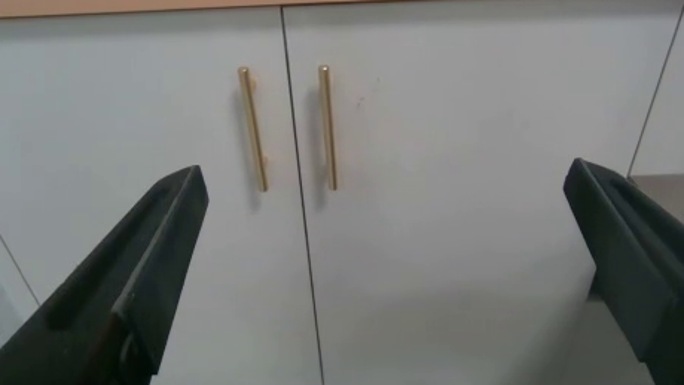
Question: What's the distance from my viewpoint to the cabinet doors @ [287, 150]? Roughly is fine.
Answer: 22 inches

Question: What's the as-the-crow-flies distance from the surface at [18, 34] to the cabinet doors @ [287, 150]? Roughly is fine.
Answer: 11 inches

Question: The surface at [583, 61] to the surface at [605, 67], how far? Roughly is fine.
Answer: 1 inch

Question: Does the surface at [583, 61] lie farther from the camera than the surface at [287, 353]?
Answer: no

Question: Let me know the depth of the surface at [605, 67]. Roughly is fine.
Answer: 20 inches

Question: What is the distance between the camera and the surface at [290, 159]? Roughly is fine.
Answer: 22 inches

